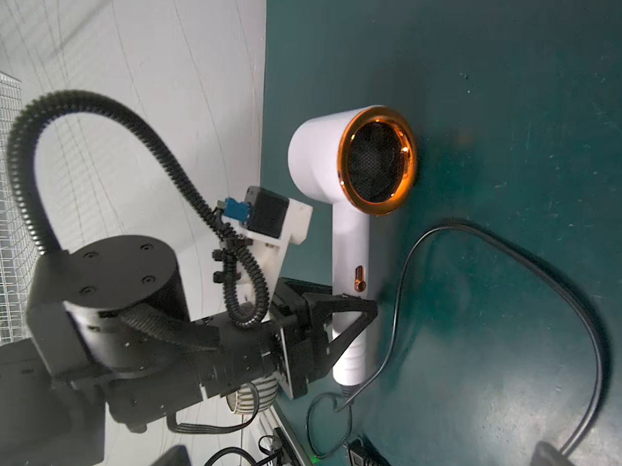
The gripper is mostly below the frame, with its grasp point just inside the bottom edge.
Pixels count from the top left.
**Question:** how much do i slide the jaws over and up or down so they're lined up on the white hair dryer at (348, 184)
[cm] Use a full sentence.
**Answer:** Pointing the fingers straight at the white hair dryer at (348, 184) calls for a shift of 0.8 cm left and 3.0 cm up.

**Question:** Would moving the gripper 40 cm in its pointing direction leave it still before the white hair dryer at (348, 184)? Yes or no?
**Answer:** No.

